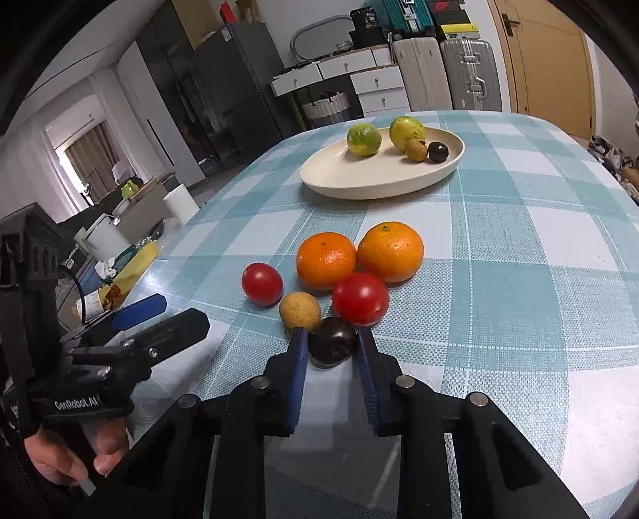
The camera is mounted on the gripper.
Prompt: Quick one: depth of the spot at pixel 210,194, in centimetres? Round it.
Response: Maybe 221 centimetres.

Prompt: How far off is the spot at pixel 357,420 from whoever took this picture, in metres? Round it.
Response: About 0.11 metres.

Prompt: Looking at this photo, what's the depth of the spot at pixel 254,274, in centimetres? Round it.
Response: 16 centimetres.

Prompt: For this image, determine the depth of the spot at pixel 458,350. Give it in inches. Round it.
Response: Maybe 5 inches.

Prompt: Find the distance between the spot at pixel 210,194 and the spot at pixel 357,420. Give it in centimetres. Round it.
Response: Around 262 centimetres, point to point.

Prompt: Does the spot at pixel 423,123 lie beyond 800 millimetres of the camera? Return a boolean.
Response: false

